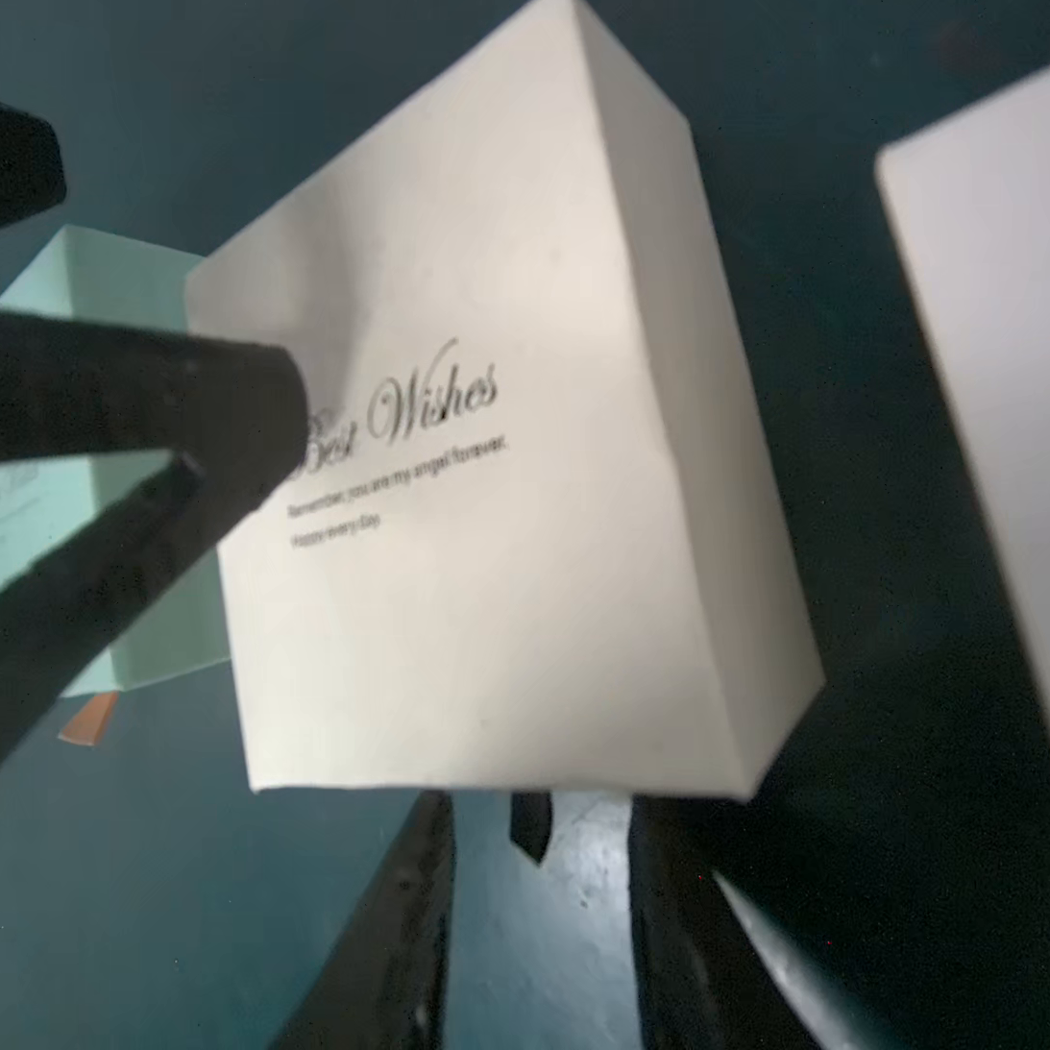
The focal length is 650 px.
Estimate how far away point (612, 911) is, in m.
0.111
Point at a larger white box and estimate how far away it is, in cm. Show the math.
Location: (512, 591)
Edge pixels: (439, 76), (544, 785)
Apparent size = √((544 - 439)² + (785 - 76)²) = 717 px
Actual size ≈ 8.2 cm
Distance from the camera = focal length · actual size / apparent size = 650 · 8.2 / 717 = 7.4 cm
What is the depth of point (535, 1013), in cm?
11.9
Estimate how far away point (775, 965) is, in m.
0.095
